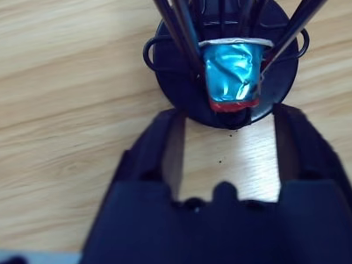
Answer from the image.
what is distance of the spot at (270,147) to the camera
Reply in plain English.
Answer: Approximately 7.8 inches.
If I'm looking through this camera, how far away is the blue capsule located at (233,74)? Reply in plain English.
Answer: Somewhere near 4.5 inches.
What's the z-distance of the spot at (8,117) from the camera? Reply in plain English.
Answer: Estimated at 9.0 inches.
